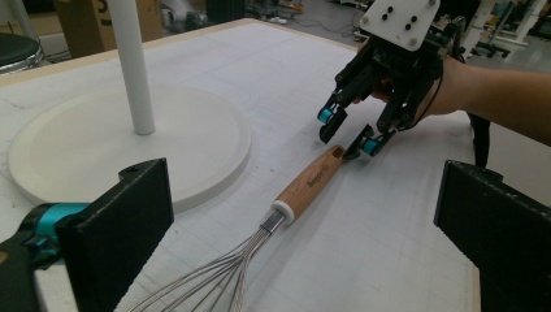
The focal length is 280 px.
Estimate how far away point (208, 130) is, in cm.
29.1
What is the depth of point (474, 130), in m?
0.389
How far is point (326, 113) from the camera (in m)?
0.301
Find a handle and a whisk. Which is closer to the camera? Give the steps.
Handle: at (295, 198), depth ≈ 21.8 cm
Whisk: at (205, 282), depth ≈ 17.7 cm
Depths: 17.7 < 21.8
Closer: whisk
